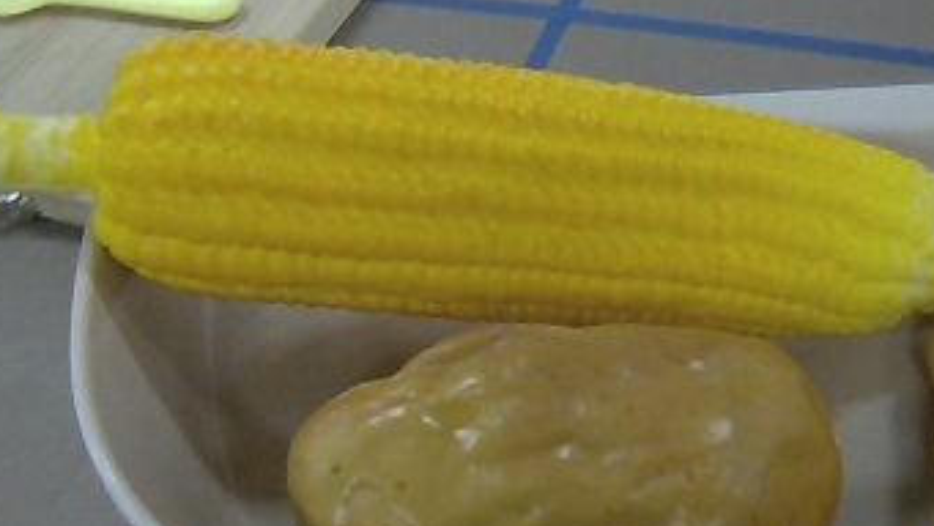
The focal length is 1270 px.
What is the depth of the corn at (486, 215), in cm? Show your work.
Actual size ≈ 4.3 cm
Edges: (477, 316), (500, 67)
Size in pixels = √((500 − 477)² + (316 − 67)²) = 250 px
Distance = focal length × actual size ÷ size in pixels = 1270 × 4.3 ÷ 250 = 21.8 cm
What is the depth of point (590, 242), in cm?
21.2
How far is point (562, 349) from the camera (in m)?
0.223
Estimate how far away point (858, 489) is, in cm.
23.7
